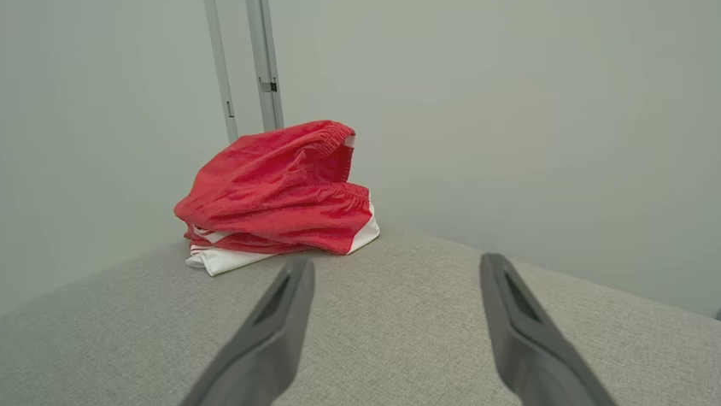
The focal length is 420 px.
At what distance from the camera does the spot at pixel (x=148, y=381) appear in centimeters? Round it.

31

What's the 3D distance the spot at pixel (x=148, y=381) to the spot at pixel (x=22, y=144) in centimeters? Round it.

59

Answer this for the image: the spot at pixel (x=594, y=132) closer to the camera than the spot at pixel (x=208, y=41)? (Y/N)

Y.

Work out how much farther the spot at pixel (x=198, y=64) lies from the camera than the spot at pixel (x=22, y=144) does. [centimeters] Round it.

23

